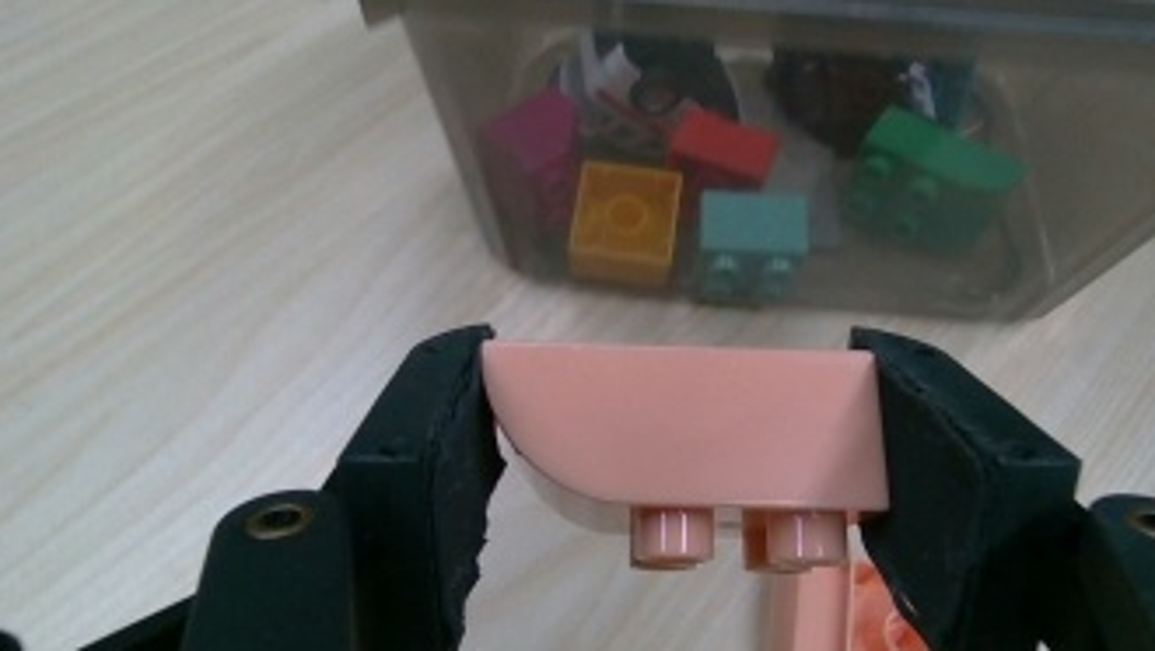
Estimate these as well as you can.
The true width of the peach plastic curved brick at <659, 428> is 1.8 centimeters.
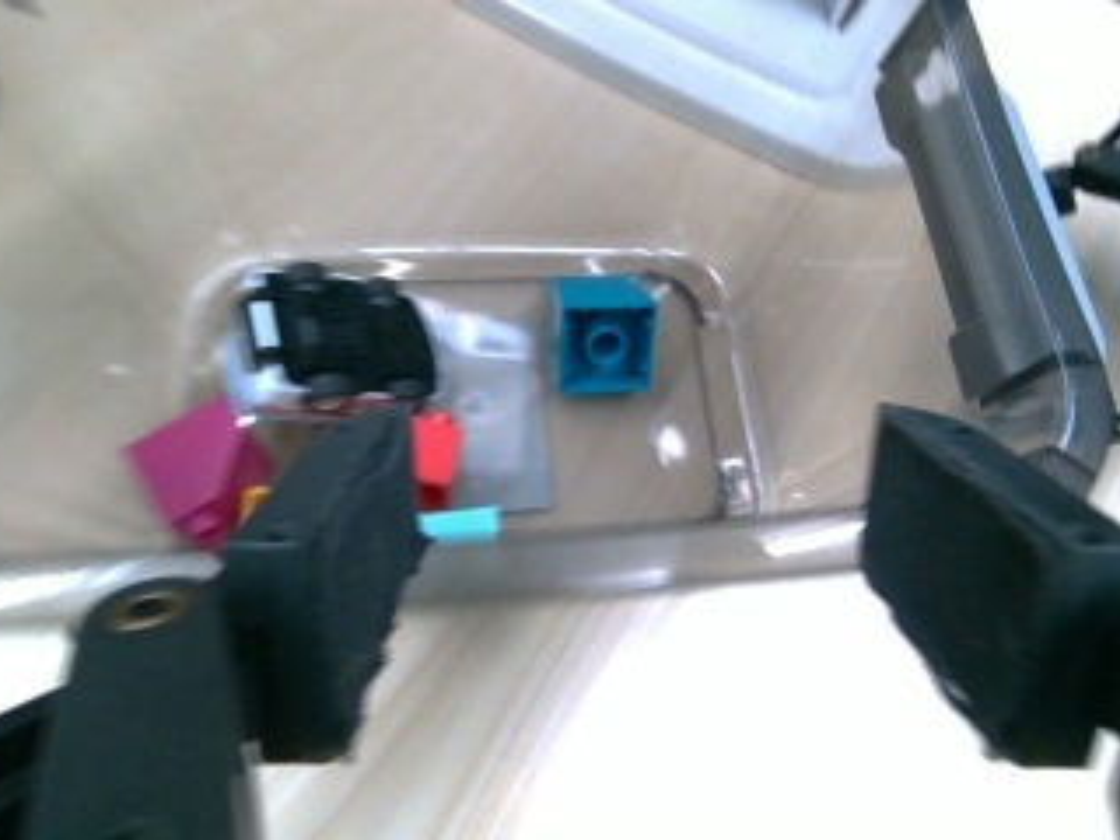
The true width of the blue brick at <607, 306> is 3.2 centimeters.
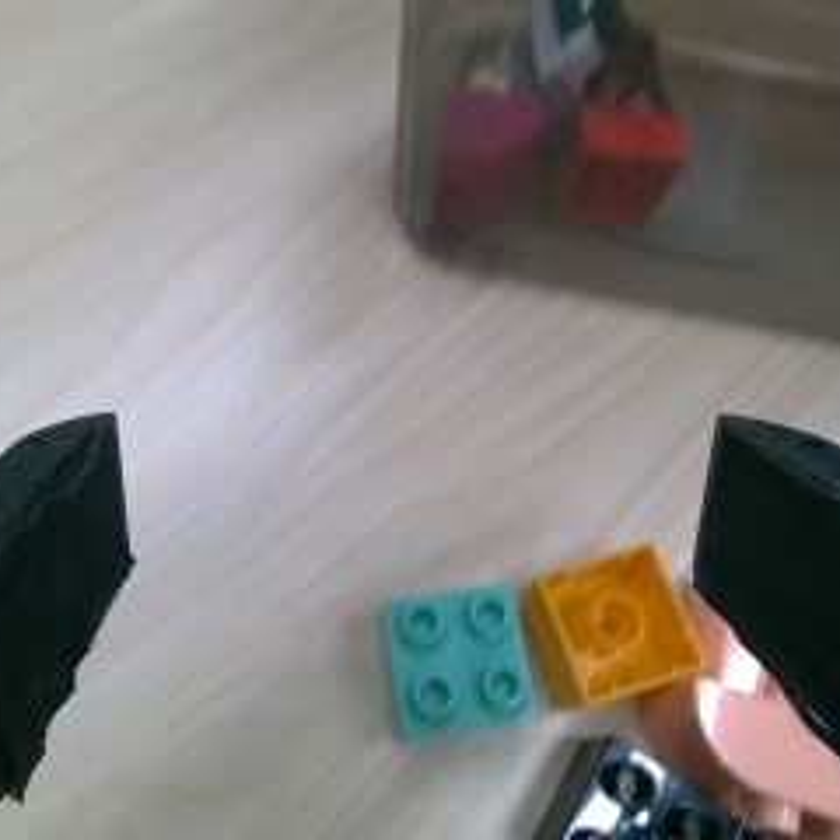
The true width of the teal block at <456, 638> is 3.1 centimeters.
